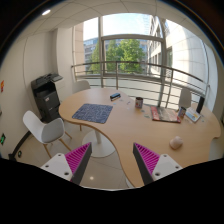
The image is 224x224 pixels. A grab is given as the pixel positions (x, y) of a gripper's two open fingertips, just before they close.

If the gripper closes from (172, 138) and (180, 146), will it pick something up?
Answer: Yes

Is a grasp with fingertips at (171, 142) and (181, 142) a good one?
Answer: No

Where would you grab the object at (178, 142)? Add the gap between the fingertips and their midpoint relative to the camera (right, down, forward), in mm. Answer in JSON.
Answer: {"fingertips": [[172, 138], [179, 147]], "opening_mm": 86, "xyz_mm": [391, 192, 401]}

